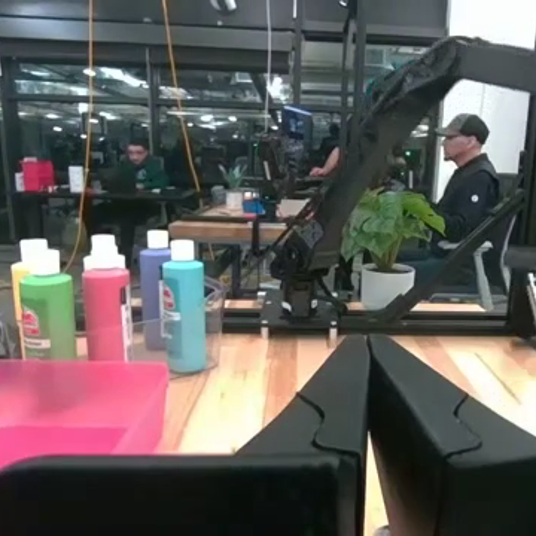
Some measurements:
Looking at this picture, how long is the green bottle? Roughly is fine.
11 cm
How far back from the lens is the white cap at <183, 246>? Roughly is fine.
62 cm
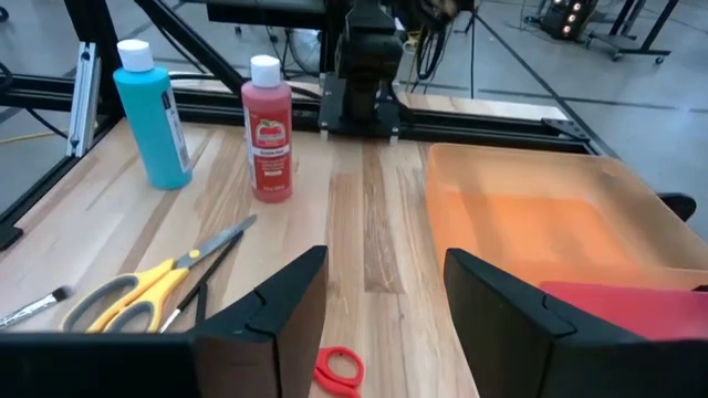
Looking at this picture, how long is the blue bottle? Roughly is fine.
16 cm
How far back from the lens is the white cap at <134, 49>? Roughly is fine.
34 cm
